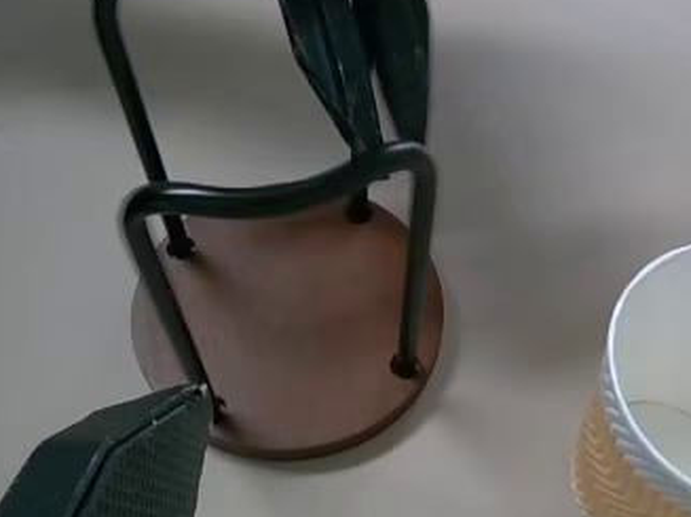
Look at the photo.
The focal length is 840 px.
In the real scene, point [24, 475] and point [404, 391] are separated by 20.6 cm, point to point.
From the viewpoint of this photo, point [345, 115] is 23.2 cm away.
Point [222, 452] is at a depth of 27.1 cm.
